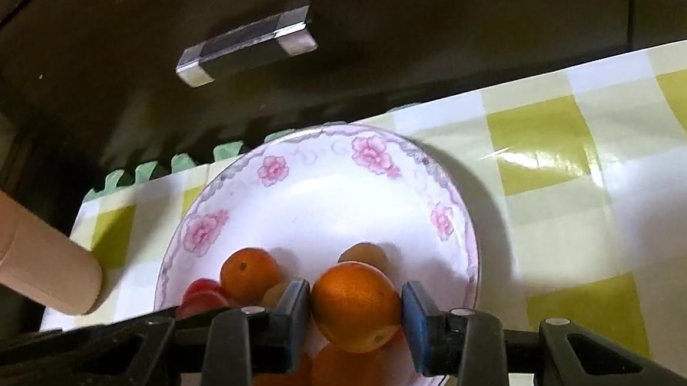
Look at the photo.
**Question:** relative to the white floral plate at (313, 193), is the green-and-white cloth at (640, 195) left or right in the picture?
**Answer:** right

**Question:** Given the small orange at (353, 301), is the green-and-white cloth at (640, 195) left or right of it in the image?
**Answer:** right

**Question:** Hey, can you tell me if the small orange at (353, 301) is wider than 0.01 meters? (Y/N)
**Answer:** Y

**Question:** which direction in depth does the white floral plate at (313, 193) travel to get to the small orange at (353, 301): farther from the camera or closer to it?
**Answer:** closer

